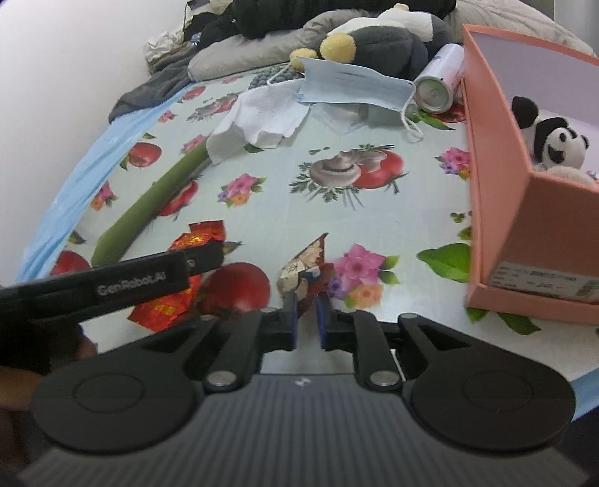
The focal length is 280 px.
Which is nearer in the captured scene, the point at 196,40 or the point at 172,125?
the point at 172,125

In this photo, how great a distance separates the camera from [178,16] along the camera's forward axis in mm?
1436

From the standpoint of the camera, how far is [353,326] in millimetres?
93

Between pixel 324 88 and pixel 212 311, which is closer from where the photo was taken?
pixel 212 311

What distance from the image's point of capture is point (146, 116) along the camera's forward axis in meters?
0.636

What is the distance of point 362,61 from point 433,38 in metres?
0.183

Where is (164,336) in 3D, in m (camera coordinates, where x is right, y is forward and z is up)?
(-0.043, 0.074, -0.032)

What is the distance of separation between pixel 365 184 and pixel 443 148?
0.356ft

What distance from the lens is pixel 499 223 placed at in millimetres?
125

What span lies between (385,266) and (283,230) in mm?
103

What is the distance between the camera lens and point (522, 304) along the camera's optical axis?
138 millimetres

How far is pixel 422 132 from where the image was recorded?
311 mm

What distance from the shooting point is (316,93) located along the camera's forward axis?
390 mm

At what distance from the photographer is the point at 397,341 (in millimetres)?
86

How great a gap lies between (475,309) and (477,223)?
0.063 m

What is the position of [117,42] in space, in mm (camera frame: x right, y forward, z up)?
(-1181, 1143, 1200)

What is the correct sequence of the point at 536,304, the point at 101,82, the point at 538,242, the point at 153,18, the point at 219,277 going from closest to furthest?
1. the point at 538,242
2. the point at 536,304
3. the point at 219,277
4. the point at 101,82
5. the point at 153,18

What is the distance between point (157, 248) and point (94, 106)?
1499mm

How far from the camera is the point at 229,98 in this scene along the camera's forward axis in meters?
0.516

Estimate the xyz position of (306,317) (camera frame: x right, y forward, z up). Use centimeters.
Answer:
(0.1, 19.7, -6.3)

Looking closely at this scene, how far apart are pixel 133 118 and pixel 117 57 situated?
1107 millimetres

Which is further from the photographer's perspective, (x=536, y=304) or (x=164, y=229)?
(x=164, y=229)

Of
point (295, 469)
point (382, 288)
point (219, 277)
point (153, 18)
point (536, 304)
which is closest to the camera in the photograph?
point (295, 469)
